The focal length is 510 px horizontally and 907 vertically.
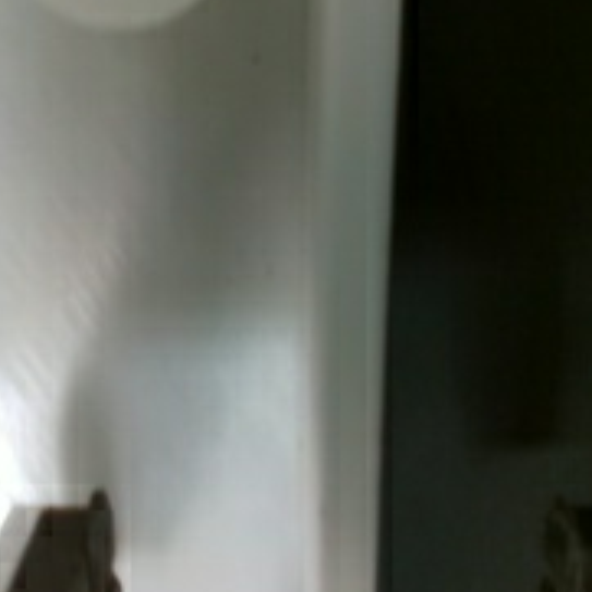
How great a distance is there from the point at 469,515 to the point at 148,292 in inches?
2.48

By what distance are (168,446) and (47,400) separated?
0.021 meters

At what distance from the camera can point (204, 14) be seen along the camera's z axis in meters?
0.075

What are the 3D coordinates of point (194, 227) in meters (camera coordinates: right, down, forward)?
(-0.016, -0.006, 0.083)

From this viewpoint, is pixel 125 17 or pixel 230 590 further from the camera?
pixel 230 590

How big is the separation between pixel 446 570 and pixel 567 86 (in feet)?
0.177

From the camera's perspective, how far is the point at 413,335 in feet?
0.293

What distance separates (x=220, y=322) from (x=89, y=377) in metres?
0.023

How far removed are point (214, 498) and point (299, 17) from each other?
5.0 centimetres

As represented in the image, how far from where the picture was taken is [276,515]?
0.095 metres

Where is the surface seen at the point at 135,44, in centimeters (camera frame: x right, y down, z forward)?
(-2.4, -2.1, 7.6)

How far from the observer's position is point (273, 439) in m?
0.091

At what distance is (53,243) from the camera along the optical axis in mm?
82

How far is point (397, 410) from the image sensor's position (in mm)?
92

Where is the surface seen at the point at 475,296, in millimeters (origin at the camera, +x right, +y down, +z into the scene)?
(31, 0, 89)

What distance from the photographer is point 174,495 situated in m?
0.094

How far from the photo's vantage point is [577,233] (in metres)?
0.087

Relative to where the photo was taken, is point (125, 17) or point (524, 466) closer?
point (125, 17)

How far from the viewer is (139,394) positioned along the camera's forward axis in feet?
0.291

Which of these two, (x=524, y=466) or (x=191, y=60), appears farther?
(x=524, y=466)
